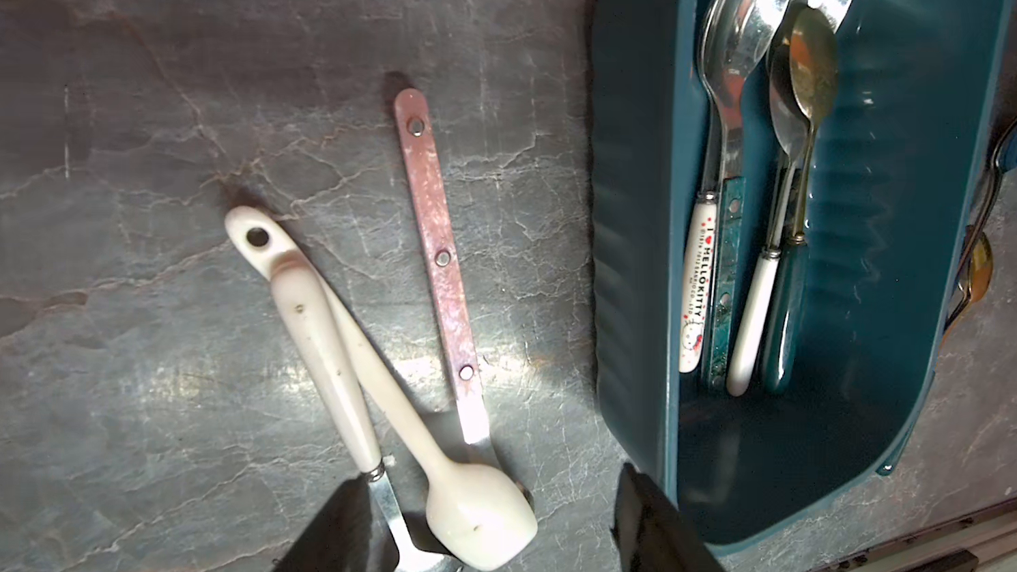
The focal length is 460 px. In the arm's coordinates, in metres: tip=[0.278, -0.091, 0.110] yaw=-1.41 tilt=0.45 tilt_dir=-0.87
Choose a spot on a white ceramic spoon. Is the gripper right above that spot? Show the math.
White ceramic spoon: at (480, 516)
Going straight down, the gripper lands at: (402, 317)
Gap right in the image ≈ 0.022 m
Gap up in the image ≈ -0.075 m
Image right, in the arm's axes = (cos(yaw), sin(yaw)) = (cos(-1.41), sin(-1.41)) = (0.160, -0.987)
Image up, in the arm's axes = (-sin(yaw), cos(yaw)) = (0.987, 0.160)
Move = gap right · image right + gap up · image up = 0.022 · (0.160, -0.987) + (-0.075) · (0.987, 0.160) = (-0.071, -0.034) m
Target = tip + move = (0.278, -0.091) + (-0.071, -0.034) = (0.207, -0.125) m
Distance to move = √((-0.071)² + (-0.034)²) = 0.079 m
Lined up (within 0.02 m)? 0.079 ≥ 0.02, so no
